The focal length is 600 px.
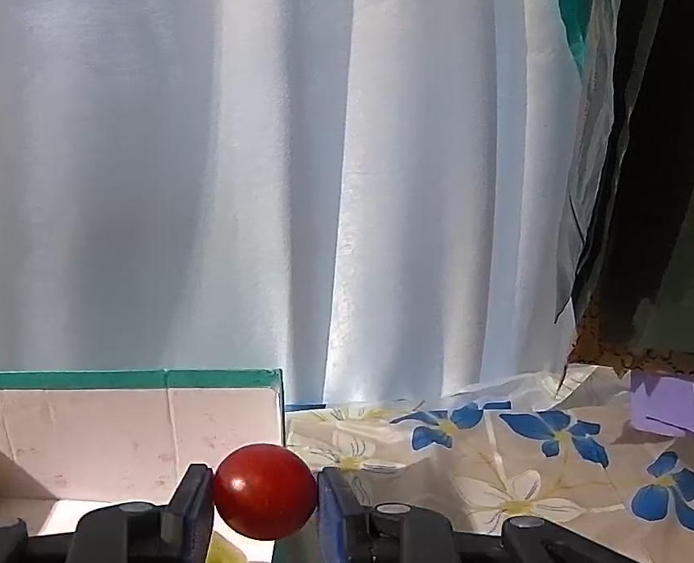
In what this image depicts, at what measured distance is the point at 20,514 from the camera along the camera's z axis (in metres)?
0.38

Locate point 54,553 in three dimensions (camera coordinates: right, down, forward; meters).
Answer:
(-0.043, 0.040, 0.077)

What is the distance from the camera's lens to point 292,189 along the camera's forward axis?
522 mm

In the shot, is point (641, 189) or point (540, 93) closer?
point (641, 189)

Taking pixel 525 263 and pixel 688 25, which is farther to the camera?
pixel 525 263

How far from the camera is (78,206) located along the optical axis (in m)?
0.48

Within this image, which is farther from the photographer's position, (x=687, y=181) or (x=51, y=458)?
(x=51, y=458)

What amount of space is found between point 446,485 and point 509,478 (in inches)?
2.26

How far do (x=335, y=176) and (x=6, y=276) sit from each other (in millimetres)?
300

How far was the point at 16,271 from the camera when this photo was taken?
0.47 meters

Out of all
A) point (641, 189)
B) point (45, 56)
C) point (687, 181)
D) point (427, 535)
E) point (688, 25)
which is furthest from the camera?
point (45, 56)

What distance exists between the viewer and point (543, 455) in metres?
0.49

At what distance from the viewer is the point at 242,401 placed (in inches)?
15.70

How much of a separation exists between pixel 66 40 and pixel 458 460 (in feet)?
1.55

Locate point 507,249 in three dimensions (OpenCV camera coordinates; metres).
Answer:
(0.151, -0.032, 0.560)

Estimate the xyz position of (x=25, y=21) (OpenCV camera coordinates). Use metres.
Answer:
(-0.252, -0.220, 0.419)

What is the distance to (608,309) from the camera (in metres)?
0.41

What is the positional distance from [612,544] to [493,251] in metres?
0.28

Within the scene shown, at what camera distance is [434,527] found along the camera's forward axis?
88 mm

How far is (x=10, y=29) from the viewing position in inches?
16.31

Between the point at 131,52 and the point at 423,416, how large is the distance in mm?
409

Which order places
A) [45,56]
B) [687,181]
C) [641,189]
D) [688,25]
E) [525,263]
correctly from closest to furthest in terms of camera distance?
[688,25], [687,181], [641,189], [45,56], [525,263]

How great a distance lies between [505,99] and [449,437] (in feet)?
0.98
